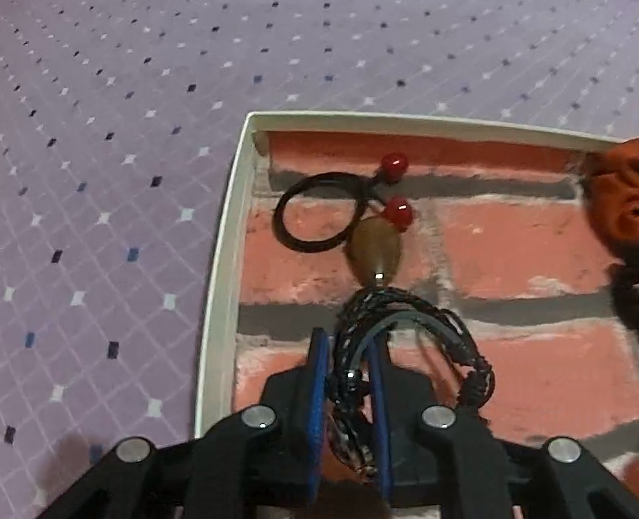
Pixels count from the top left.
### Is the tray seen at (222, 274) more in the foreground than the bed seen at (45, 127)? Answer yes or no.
yes

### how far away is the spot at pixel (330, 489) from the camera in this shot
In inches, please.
About 5.5 in from the camera.

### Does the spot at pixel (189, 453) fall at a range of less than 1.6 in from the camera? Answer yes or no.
no

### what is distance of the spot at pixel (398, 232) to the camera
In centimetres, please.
It's 20.0 cm away.

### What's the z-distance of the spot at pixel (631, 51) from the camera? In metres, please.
0.376 m, roughly.

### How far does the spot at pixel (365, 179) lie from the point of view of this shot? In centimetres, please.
The spot at pixel (365, 179) sits about 21.8 cm away.

